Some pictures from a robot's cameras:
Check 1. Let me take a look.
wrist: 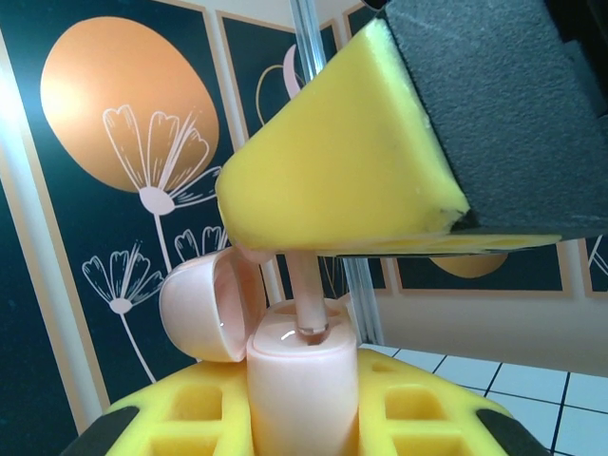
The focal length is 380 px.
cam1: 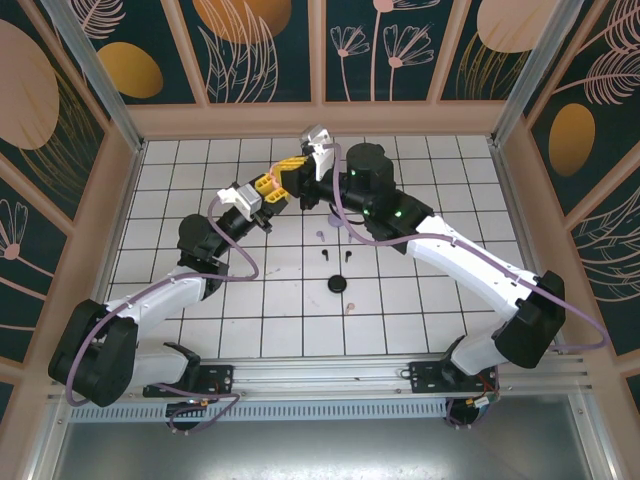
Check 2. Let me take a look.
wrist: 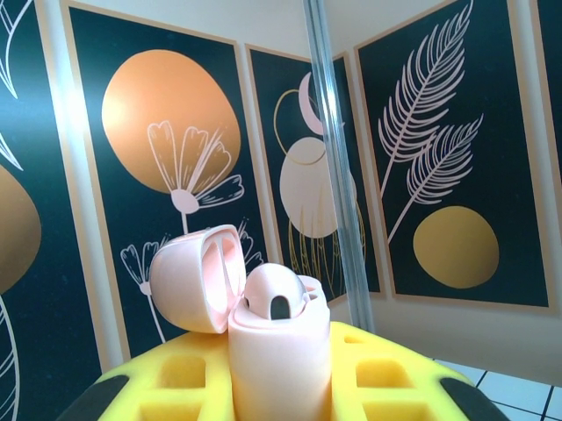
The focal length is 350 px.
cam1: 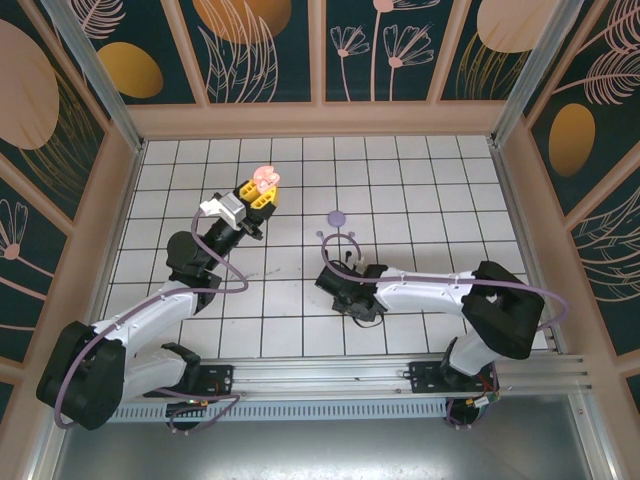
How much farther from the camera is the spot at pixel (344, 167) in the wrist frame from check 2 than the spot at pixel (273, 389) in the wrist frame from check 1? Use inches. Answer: 33.1 in
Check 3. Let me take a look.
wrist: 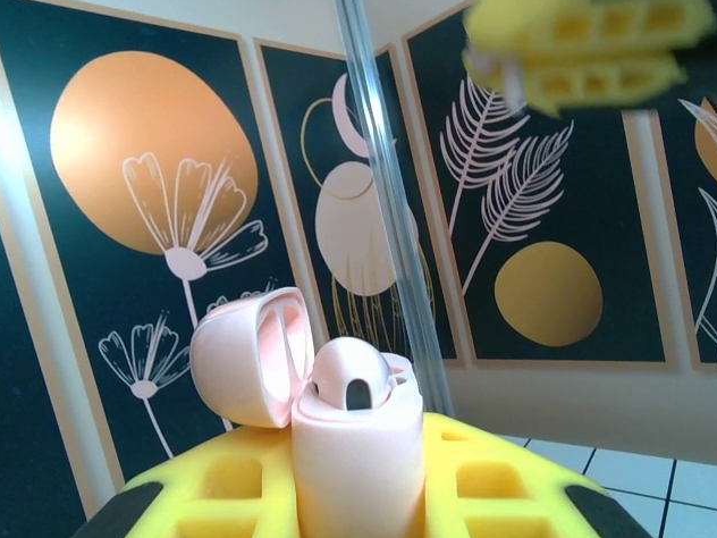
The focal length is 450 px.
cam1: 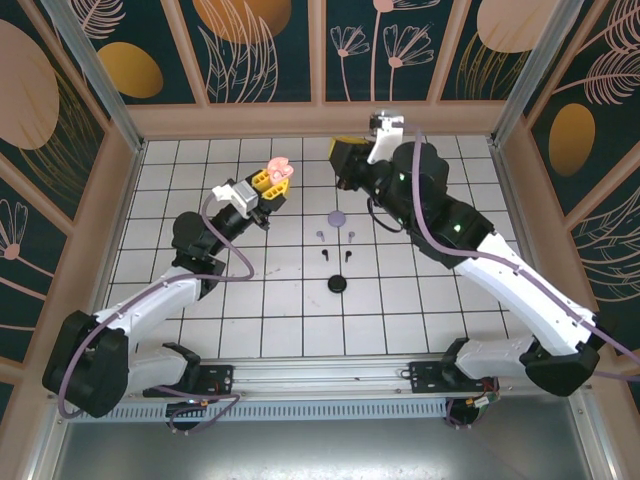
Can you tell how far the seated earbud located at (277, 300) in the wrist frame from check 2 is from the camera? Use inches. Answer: ~2.7 in
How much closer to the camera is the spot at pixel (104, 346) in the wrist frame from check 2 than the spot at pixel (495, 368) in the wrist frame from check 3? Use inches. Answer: 13.1 in
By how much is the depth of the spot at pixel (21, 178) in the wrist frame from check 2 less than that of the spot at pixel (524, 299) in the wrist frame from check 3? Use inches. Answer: 12.6 in
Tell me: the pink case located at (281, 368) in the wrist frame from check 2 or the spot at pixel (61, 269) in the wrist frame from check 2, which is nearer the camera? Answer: the pink case located at (281, 368) in the wrist frame from check 2
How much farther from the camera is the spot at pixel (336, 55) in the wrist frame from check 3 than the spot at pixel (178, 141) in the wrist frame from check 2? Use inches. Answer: 8.7 in
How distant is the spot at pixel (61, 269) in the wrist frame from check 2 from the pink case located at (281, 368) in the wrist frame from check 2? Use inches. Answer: ~20.5 in
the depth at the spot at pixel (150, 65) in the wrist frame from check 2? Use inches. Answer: ~23.5 in
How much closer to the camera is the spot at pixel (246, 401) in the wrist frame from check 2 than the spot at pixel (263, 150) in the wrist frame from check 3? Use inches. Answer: 24.7 in
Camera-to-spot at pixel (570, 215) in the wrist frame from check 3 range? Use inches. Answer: ~27.6 in
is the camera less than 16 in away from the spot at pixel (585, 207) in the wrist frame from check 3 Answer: no
